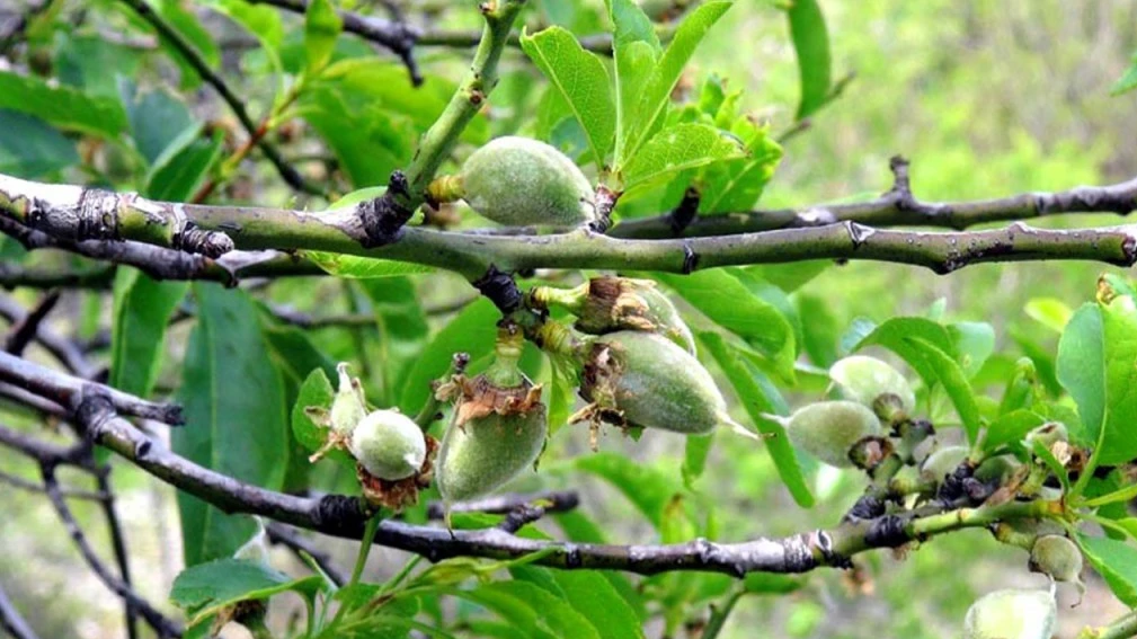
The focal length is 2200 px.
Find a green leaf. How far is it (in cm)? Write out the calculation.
Position in the image: (228, 416)
Edge pixels: (222, 555), (231, 292)
Span in the image = √((231 − 222)² + (555 − 292)²) = 263 px
Actual span ≈ 4.5 cm
Depth = focal length × actual span / span in the image = 2200 × 4.5 / 263 = 37.6 cm
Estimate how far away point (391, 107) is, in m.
0.402
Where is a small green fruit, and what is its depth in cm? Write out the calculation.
Position in the image: (650, 384)
Edge pixels: (582, 355), (755, 435)
Span in the image = √((755 − 582)² + (435 − 355)²) = 191 px
Actual span ≈ 2.3 cm
Depth = focal length × actual span / span in the image = 2200 × 2.3 / 191 = 26.5 cm
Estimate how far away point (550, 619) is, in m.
0.308
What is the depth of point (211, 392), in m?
0.380
